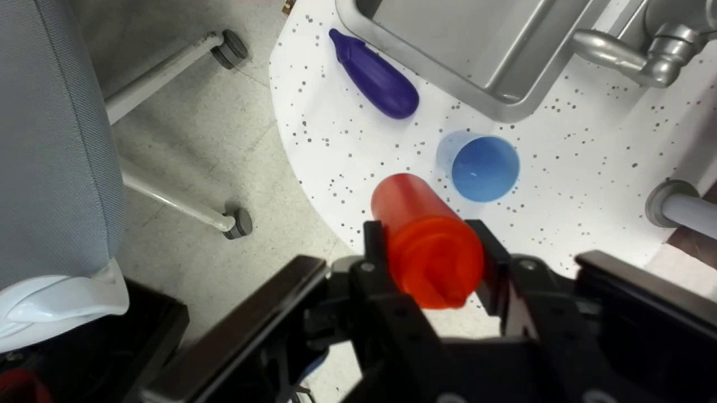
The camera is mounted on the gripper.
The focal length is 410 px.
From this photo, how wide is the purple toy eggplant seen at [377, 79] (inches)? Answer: 1.1 inches
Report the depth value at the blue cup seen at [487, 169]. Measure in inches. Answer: 11.1 inches
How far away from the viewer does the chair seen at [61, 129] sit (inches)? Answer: 17.2 inches
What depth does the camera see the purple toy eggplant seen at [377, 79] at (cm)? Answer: 30.4 centimetres
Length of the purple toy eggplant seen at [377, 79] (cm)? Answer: 8.8 centimetres
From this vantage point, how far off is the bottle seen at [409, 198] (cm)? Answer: 16.8 centimetres
